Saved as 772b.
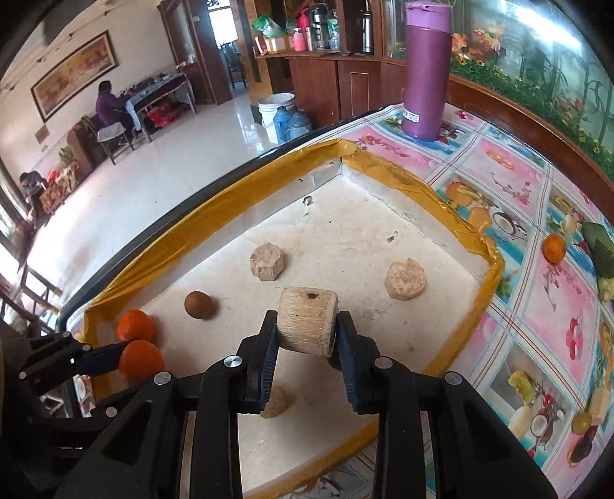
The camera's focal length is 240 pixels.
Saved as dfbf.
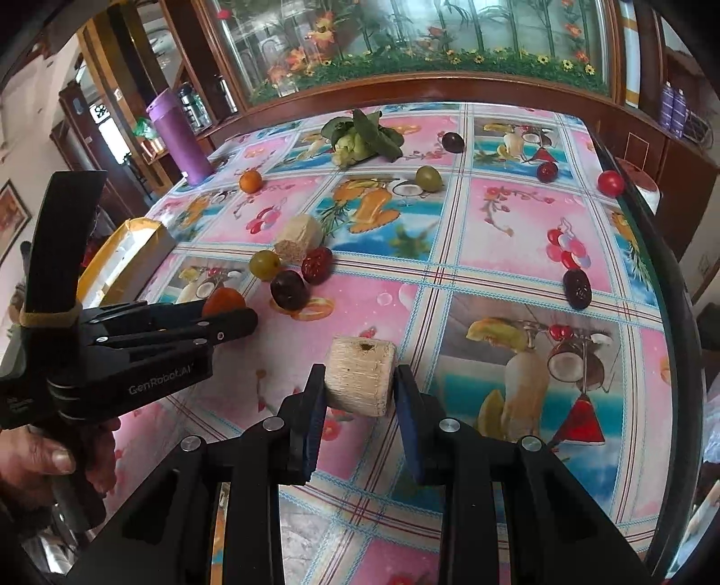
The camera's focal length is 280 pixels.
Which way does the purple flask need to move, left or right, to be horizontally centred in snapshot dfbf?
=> right
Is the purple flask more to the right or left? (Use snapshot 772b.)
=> right
